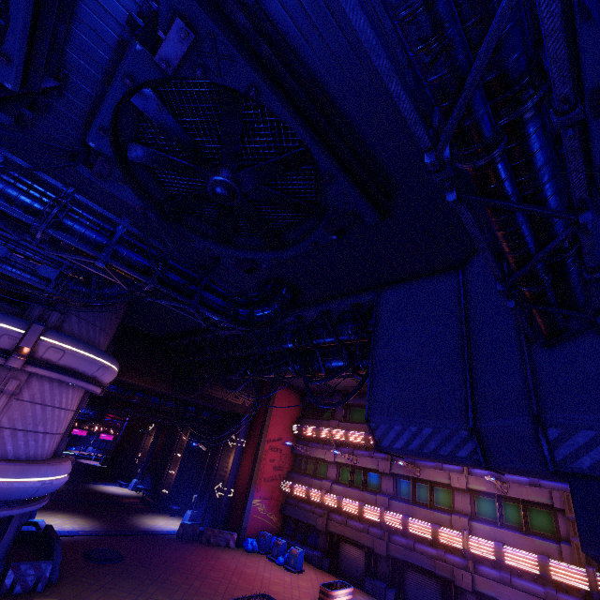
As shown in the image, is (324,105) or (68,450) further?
(68,450)

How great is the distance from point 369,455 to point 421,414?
1782 cm

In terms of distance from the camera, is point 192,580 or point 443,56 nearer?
point 443,56

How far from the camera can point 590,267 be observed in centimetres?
378

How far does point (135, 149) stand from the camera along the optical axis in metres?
6.43

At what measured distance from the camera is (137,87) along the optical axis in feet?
17.3

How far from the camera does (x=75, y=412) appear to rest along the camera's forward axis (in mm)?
14602

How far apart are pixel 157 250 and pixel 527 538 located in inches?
896

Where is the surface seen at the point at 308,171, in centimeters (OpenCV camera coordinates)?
(19, -274, 638)

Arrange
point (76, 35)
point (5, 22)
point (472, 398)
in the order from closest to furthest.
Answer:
point (5, 22) < point (76, 35) < point (472, 398)

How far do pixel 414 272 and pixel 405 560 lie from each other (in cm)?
1933

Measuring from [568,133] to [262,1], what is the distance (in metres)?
4.70

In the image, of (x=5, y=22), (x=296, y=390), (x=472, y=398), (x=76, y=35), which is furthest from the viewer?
(x=296, y=390)

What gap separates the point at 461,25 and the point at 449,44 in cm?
46

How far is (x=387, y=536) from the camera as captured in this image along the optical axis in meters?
19.8

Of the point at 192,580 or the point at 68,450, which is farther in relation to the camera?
the point at 68,450

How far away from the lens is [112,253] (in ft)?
24.7

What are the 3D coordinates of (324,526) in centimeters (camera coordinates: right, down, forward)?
(188, 1713, 2270)

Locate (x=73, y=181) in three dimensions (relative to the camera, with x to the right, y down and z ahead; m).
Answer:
(-6.76, -3.54, 8.95)

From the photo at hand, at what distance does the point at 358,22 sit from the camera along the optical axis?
212cm

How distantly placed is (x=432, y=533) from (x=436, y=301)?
16.6 meters

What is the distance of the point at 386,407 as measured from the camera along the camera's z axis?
8.70 metres

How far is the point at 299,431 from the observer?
27953 millimetres
